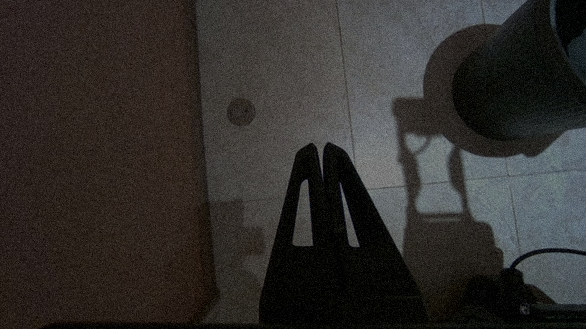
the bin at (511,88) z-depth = 0.460 metres
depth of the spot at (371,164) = 0.641 metres
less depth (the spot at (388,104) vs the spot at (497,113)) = The spot at (497,113)
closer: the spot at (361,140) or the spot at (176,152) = The spot at (176,152)
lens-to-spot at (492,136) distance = 0.624 metres
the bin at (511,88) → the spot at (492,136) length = 0.189 metres
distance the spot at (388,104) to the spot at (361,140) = 0.096 metres
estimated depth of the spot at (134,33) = 0.410 metres
